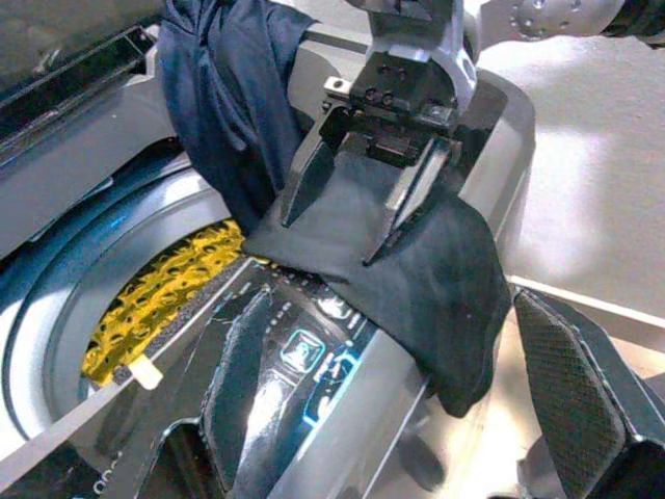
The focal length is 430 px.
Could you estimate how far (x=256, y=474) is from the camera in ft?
0.543

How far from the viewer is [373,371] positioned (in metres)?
0.195

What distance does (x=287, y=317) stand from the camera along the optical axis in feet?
0.661

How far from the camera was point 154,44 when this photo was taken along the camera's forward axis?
0.451 meters

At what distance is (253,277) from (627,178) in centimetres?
64.5

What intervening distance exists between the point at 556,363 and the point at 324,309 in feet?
0.421

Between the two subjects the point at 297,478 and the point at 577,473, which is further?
the point at 297,478

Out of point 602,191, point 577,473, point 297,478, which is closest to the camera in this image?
point 577,473

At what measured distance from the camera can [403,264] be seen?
21.3 centimetres

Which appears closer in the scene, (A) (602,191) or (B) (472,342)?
(B) (472,342)

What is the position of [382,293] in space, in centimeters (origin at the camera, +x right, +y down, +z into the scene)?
(2.4, 2.2, 20.8)

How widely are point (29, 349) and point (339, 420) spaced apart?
0.354m

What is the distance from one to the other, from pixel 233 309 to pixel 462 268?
154mm

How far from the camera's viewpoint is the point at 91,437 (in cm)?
17.7

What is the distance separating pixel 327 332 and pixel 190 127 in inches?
13.55

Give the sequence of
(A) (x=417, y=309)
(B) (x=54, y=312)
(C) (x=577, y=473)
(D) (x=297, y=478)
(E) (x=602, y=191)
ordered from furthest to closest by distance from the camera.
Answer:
(E) (x=602, y=191) → (B) (x=54, y=312) → (A) (x=417, y=309) → (D) (x=297, y=478) → (C) (x=577, y=473)

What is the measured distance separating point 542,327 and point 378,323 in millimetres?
115

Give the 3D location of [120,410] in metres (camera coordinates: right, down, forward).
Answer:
(-0.094, 0.071, 0.184)

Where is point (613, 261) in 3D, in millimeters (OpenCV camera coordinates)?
(495, 24, 744)

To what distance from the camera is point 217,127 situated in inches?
17.81

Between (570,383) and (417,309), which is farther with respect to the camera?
(417,309)

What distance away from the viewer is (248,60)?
414 millimetres

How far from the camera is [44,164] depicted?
38.7 centimetres
